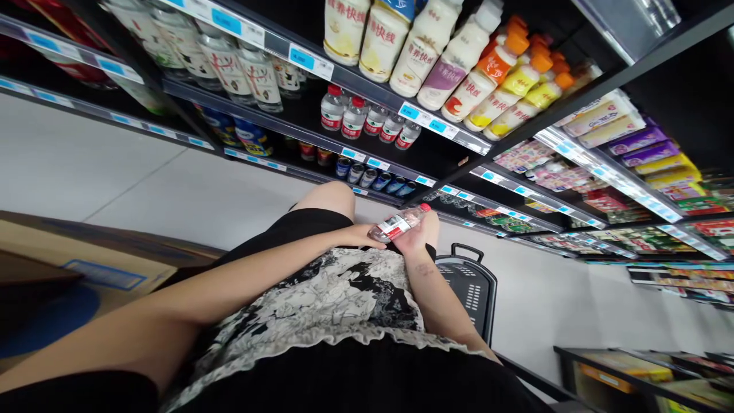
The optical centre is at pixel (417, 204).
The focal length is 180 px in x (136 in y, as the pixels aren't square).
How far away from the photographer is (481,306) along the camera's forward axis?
767 mm

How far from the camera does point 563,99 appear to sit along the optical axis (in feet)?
1.21

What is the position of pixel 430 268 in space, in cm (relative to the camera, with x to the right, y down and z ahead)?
(2.8, 18.6, 39.8)

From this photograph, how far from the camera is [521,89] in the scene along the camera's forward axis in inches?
14.24

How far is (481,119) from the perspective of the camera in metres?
0.45

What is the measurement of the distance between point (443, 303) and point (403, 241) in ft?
0.62

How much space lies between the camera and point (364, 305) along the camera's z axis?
9.85 inches

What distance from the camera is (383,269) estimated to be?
363 mm

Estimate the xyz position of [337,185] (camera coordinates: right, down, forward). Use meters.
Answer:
(-0.237, -0.073, 0.535)

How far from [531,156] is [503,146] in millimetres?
170

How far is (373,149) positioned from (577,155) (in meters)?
0.97

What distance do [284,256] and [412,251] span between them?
0.821 feet

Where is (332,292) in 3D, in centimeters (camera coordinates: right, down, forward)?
(-12.1, 16.5, 25.8)

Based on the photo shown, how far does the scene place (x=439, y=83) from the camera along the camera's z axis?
0.37 meters

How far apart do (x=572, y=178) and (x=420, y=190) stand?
600mm

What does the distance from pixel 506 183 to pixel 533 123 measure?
296mm

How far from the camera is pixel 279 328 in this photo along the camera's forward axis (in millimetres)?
206

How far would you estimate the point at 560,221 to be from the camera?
1115mm
